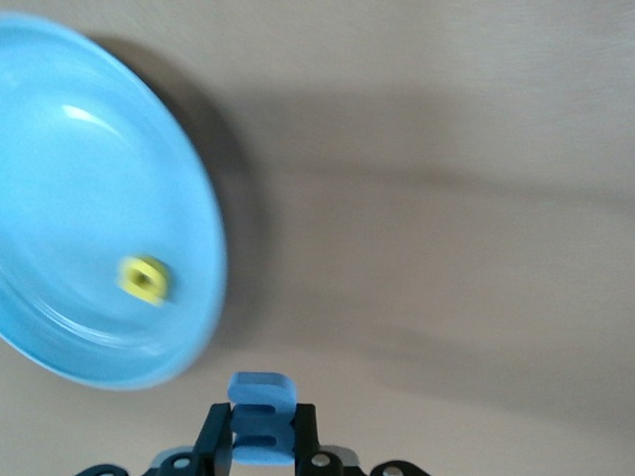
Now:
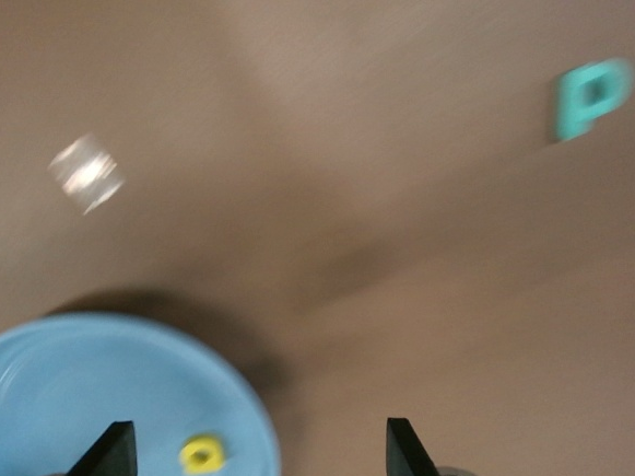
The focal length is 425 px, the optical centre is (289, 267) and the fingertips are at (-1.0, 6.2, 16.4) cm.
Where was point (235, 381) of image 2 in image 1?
[215, 231]
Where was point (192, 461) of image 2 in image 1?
[131, 277]
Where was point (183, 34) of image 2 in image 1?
out of view
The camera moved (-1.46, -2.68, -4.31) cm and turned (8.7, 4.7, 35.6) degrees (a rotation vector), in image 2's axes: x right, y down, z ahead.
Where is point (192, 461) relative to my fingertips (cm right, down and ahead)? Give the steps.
In image 1: (131, 277)
Lens distortion: small
With the camera's turn undone = (131, 277) rotated by (-8.7, -4.7, -35.6) degrees = (145, 447)
Parallax in x = 145 − 192 = -47 px
Pixels from centre = 145 − 289 = -144 px
Depth = (focal length × move right − pixels from centre × move ahead) / parallax = (425 × (-1.46) − (-144) × (-4.31)) / (-47) = (-620.5 − 620.64) / (-47) = -1241.14 / (-47) = 26.4 cm
Right of the camera = (x − centre x) × depth / focal length = (192 − 289) × 26.4 / 425 = -6.0 cm
Down from the camera = (y − centre y) × depth / focal length = (461 − 267) × 26.4 / 425 = 12.1 cm
Offset = (right, down, depth) − fingertips = (-6.0, 12.1, 26.4) − (-1.0, 6.2, 16.4) = (-5.0, 5.9, 10.0) cm
If I closed now, would that point be between the fingertips? no
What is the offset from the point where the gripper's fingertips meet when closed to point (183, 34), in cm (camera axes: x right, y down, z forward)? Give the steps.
In image 1: out of view, so can't triangulate
Depth by eye ≈ 19.6 cm
Right of the camera = (x − centre x) × depth / focal length = (183 − 289) × 19.6 / 425 = -4.9 cm
Down from the camera = (y − centre y) × depth / focal length = (34 − 267) × 19.6 / 425 = -10.7 cm
Offset = (right, down, depth) − fingertips = (-4.9, -10.7, 19.6) − (-1.0, 6.2, 16.4) = (-3.9, -16.9, 3.2) cm
If I closed now, would that point be between the fingertips? no
